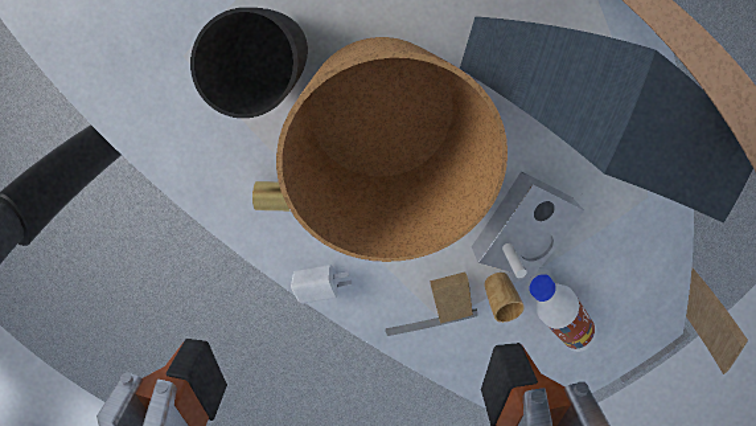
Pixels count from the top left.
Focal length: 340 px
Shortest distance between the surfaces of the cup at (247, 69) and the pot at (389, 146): 0.7 centimetres
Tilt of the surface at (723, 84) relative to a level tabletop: 90°
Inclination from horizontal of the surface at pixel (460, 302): 0°
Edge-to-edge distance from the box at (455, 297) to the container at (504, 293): 1.9 centimetres
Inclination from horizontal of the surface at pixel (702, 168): 0°
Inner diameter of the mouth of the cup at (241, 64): 6.3 centimetres
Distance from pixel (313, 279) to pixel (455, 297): 16.1 centimetres
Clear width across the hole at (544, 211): 2.3 centimetres
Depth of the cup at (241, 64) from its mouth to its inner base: 6.7 centimetres
